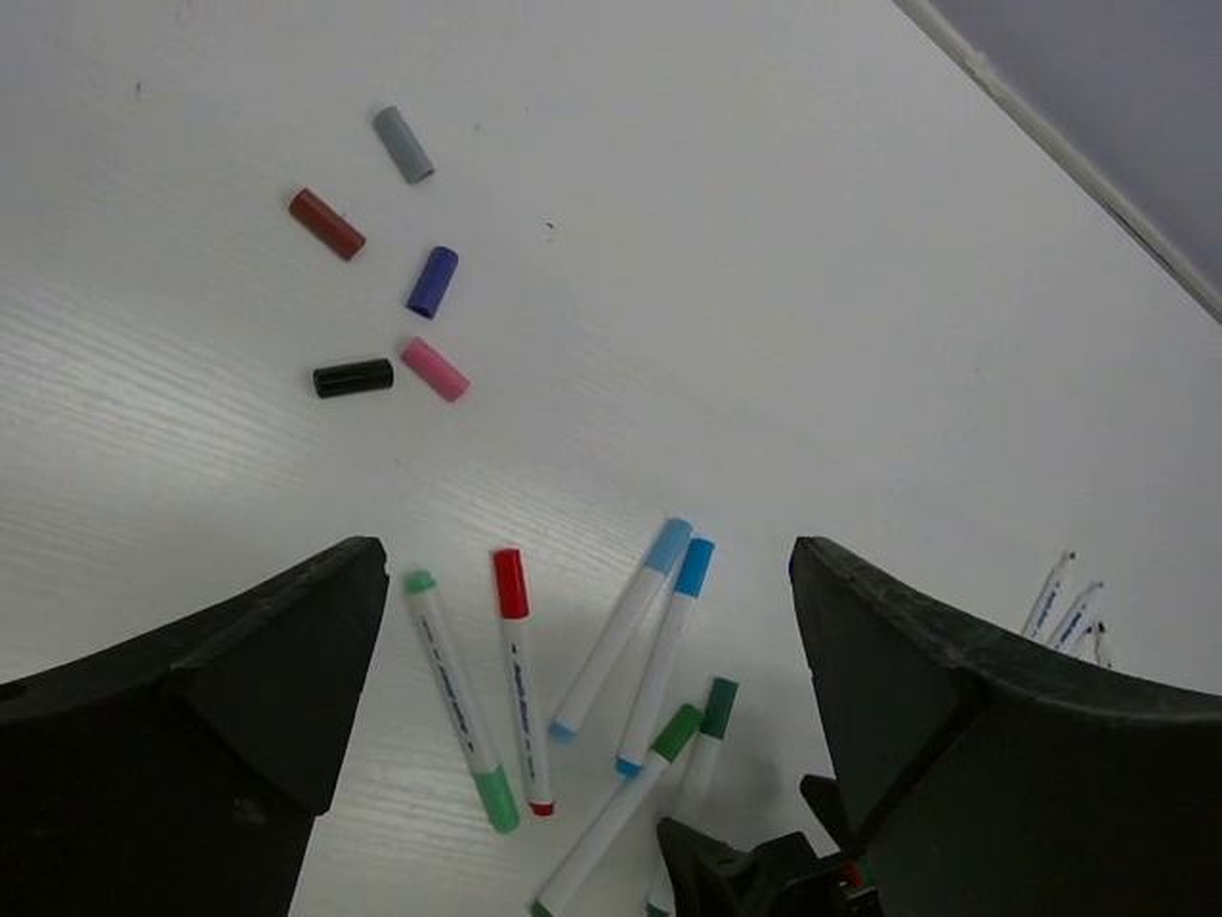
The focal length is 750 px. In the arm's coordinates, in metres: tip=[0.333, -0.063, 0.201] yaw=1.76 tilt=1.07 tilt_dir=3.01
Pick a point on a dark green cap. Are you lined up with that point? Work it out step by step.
Dark green cap: pixel (718, 705)
Spot straight below the gripper: (384, 545)
Offset right in the picture ~ 0.173 m
Offset up in the picture ~ -0.085 m
Picture right, in the arm's axes = (cos(yaw), sin(yaw)) = (cos(1.76), sin(1.76)) = (-0.188, 0.982)
Picture up, in the arm's axes = (-sin(yaw), cos(yaw)) = (-0.982, -0.188)
Move = offset right * picture right + offset up * picture up = 0.173 * (-0.188, 0.982) + (-0.085) * (-0.982, -0.188) = (0.051, 0.186) m
Target = tip + move = (0.333, -0.063) + (0.051, 0.186) = (0.384, 0.123) m
Length of the move = sqrt(0.051**2 + 0.186**2) = 0.193 m
Lined up (within 0.02 m)? 0.193 >= 0.02, so no
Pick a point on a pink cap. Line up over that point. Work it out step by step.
Pink cap: pixel (422, 358)
Spot straight below the gripper: (384, 545)
Offset right in the picture ~ 0.013 m
Offset up in the picture ~ 0.080 m
Picture right, in the arm's axes = (cos(yaw), sin(yaw)) = (cos(1.76), sin(1.76)) = (-0.188, 0.982)
Picture up, in the arm's axes = (-sin(yaw), cos(yaw)) = (-0.982, -0.188)
Move = offset right * picture right + offset up * picture up = 0.013 * (-0.188, 0.982) + 0.080 * (-0.982, -0.188) = (-0.081, -0.002) m
Target = tip + move = (0.333, -0.063) + (-0.081, -0.002) = (0.252, -0.065) m
Length of the move = sqrt((-0.081)**2 + (-0.002)**2) = 0.081 m
Lined up already (within 0.02 m)? 0.081 >= 0.02, so no
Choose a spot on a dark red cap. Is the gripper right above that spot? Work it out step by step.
Dark red cap: pixel (510, 577)
Spot straight below the gripper: (384, 545)
Offset right in the picture ~ 0.055 m
Offset up in the picture ~ -0.015 m
Picture right, in the arm's axes = (cos(yaw), sin(yaw)) = (cos(1.76), sin(1.76)) = (-0.188, 0.982)
Picture up, in the arm's axes = (-sin(yaw), cos(yaw)) = (-0.982, -0.188)
Move = offset right * picture right + offset up * picture up = 0.055 * (-0.188, 0.982) + (-0.015) * (-0.982, -0.188) = (0.004, 0.057) m
Target = tip + move = (0.333, -0.063) + (0.004, 0.057) = (0.337, -0.006) m
Length of the move = sqrt(0.004**2 + 0.057**2) = 0.057 m
Lined up (within 0.02 m)? 0.057 >= 0.02, so no
